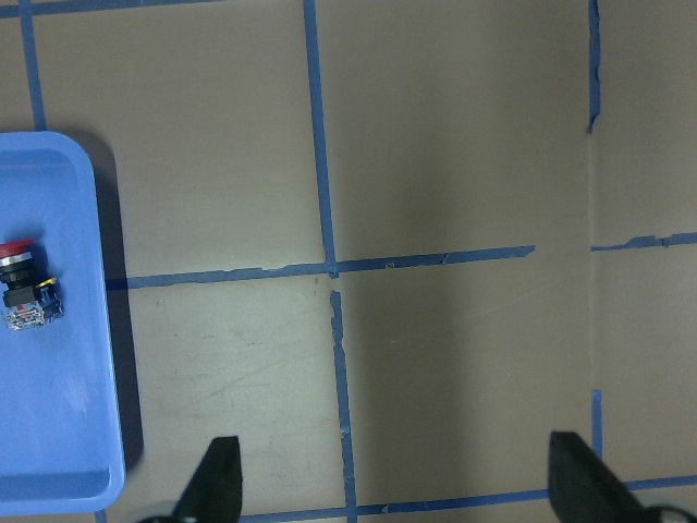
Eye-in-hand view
**Question:** Tell me how far into the scene pixel [534, 372] sits, measured from the camera.
**Answer:** 47.7 centimetres

**Question:** What distance separates pixel [100, 299] from the camera?
**Answer:** 42.9 centimetres

**Question:** Now find how far pixel [425, 291] is from pixel [212, 179].
**Answer:** 21.6 centimetres

**Question:** What is the direct line distance between pixel [478, 141] and pixel [294, 55]?
**Answer:** 17.7 centimetres

**Question:** Taking depth into account, what's the distance between pixel [100, 299] and pixel [626, 296]?
**Answer:** 47.1 centimetres

**Question:** What distance separates pixel [425, 291] from the camera?
**Answer:** 46.4 centimetres

**Question:** How much distance separates the camera from pixel [626, 296]?
**Answer:** 47.0 centimetres

